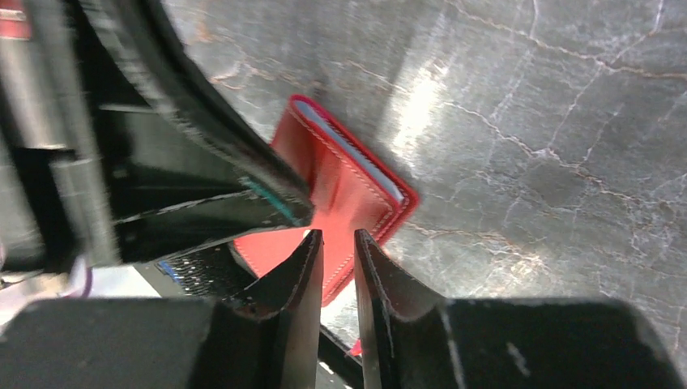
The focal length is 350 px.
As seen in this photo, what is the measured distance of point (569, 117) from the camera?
113 millimetres

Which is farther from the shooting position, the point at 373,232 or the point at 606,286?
the point at 373,232

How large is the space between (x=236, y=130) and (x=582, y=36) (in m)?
0.12

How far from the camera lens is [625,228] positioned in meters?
0.12

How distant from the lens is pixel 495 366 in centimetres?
3.0

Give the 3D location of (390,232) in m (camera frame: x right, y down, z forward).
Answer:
(0.023, 0.018, 0.166)

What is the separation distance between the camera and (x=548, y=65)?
11.2 centimetres

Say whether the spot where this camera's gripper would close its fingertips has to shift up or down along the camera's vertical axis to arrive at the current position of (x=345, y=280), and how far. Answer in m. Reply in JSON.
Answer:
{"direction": "down", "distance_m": 0.027}

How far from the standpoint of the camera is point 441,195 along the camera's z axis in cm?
14.9

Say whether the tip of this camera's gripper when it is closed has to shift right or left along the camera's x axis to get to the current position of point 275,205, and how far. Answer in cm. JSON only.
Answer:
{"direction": "left", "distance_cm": 2.6}

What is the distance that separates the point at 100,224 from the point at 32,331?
90 mm

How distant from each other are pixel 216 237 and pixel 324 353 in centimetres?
14.2

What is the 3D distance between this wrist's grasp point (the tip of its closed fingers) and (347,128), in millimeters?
51

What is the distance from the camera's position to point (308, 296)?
83 millimetres

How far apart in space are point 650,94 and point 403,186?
3.47 inches

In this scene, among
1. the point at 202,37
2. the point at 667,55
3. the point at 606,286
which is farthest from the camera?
the point at 202,37

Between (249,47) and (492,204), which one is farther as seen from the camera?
(249,47)

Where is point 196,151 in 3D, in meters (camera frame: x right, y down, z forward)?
(-0.049, -0.015, 0.118)

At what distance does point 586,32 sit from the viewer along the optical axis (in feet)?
0.34

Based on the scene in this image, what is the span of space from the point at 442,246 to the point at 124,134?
13.0 cm

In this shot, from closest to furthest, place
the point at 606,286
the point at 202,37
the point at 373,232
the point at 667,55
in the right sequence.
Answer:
the point at 667,55
the point at 606,286
the point at 373,232
the point at 202,37

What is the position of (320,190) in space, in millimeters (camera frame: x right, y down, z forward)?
(-11, -3, 173)

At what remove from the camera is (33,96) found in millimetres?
83

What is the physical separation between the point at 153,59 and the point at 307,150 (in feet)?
0.28

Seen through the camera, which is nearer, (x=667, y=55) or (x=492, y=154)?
(x=667, y=55)

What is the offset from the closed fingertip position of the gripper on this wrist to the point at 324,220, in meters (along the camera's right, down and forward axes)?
(-0.008, -0.005, 0.027)

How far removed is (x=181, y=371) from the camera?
1.18 inches
